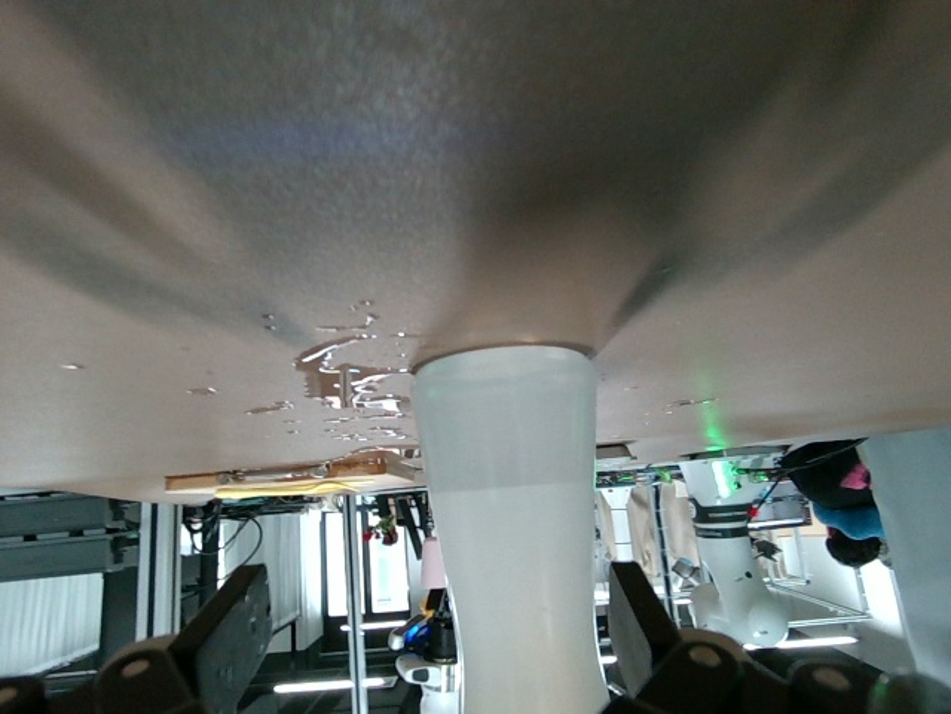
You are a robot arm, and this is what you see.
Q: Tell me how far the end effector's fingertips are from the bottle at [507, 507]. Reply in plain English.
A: The gap between the jaw tips and the bottle at [507, 507] is about 3.2 centimeters.
